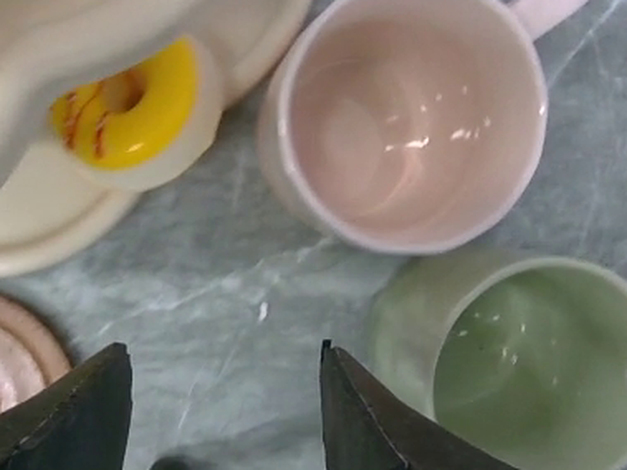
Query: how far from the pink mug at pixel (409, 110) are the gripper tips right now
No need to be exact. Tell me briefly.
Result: I estimate 19 cm.
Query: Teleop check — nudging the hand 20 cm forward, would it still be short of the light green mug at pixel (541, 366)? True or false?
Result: false
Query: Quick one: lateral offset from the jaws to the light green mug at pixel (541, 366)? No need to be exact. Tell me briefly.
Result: 14 cm to the right, roughly.
